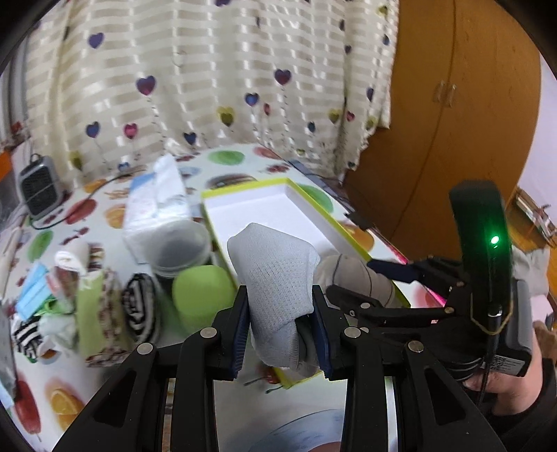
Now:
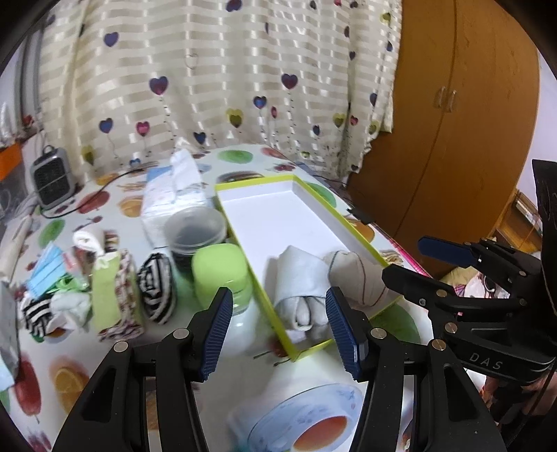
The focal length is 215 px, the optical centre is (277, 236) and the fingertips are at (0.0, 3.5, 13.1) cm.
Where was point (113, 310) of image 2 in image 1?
[98, 335]
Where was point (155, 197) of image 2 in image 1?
[136, 210]
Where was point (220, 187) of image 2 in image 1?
[208, 194]
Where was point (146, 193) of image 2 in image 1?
[128, 205]
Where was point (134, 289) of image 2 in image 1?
[119, 311]
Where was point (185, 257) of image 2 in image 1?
[167, 279]
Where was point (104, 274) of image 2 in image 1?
[88, 296]
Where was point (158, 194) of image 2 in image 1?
[140, 207]
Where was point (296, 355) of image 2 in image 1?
[289, 382]
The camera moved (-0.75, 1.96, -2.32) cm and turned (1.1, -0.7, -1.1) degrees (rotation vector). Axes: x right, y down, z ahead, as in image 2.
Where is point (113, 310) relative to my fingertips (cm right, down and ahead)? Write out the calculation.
Same point in image 1: (98, 335)
Lens distortion: too large to triangulate
Depth: about 14.9 cm
Right of the camera: about -15.4 cm
Down from the camera: about 6.9 cm
Offset = (right, down, depth) - fingertips = (-15.4, 6.9, 14.9) - (0.0, 3.5, 13.1) = (-15.4, 3.4, 1.8) cm
Between the fingers? no
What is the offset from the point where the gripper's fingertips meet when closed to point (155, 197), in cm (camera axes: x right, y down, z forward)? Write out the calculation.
Same point in image 1: (136, 210)
Lens distortion: large, but it mostly cancels out here
Without the rotation = (136, 210) rotated by (-1.1, 0.7, 1.1) degrees = (141, 212)
Disparity in y = 212 - 197 = 15 px
Pixels from centre = 212 - 236 = -24 px
Depth = (focal length * move down - pixels from centre * move ahead) / disparity = (215 * 1.96 - (-24) * (-2.32)) / 15 = (421.4 - 55.68) / 15 = 365.72 / 15 = 24.4 cm
Right of the camera: about -16.0 cm
Down from the camera: about -5.1 cm
Offset = (right, down, depth) - fingertips = (-16.0, -5.1, 24.4) - (0.0, 3.5, 13.1) = (-16.0, -8.6, 11.3) cm
Between the fingers? no
